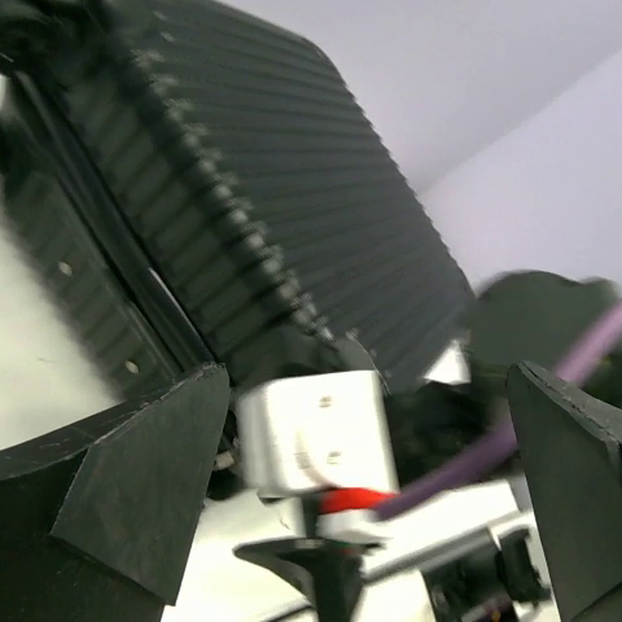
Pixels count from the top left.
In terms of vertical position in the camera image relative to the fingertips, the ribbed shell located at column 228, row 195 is further up.
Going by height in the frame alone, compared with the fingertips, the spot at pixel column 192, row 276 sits higher.
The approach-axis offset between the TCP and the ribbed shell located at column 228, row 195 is 0.186 meters.
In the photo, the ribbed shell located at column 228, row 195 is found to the left of the gripper.
